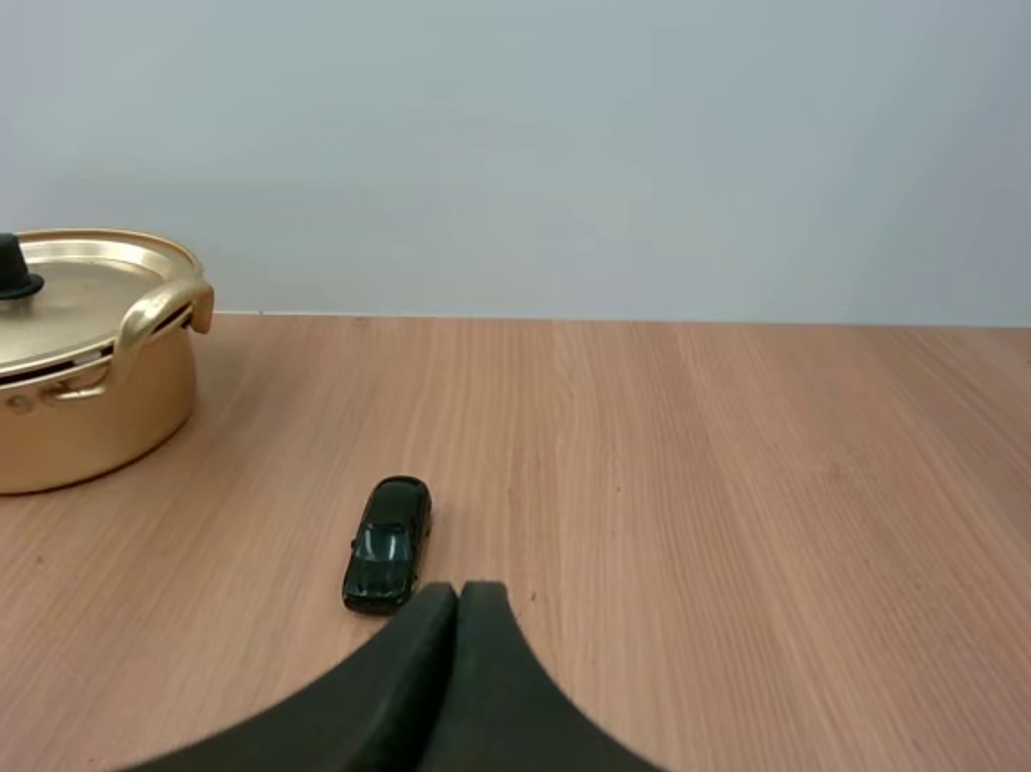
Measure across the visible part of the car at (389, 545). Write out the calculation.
Real size: about 2.8 cm
Endpoints: (354, 537), (421, 553)
Size in pixels = sqrt((421 - 354)^2 + (553 - 537)^2) = 69 px
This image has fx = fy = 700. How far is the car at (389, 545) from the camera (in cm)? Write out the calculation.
Distance from the camera = focal length * real size / size in pixels = 700 * 2.8 / 69 = 28.4 cm
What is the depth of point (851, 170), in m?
0.429
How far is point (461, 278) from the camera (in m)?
0.467
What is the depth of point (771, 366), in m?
0.436
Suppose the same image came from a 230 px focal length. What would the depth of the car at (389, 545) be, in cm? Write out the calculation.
Distance from the camera = focal length * real size / size in pixels = 230 * 2.8 / 69 = 9.3 cm
